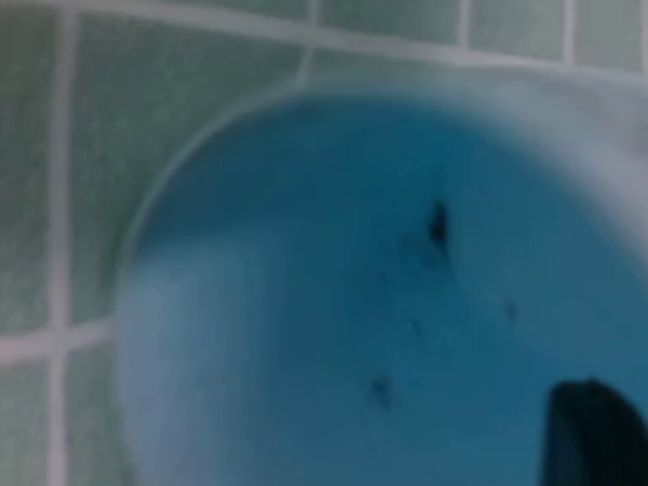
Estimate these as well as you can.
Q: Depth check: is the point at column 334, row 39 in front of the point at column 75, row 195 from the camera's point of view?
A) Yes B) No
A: B
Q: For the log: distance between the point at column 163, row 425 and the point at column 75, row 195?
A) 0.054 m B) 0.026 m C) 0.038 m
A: C
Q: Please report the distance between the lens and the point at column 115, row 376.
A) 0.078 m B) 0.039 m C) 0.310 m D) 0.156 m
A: D
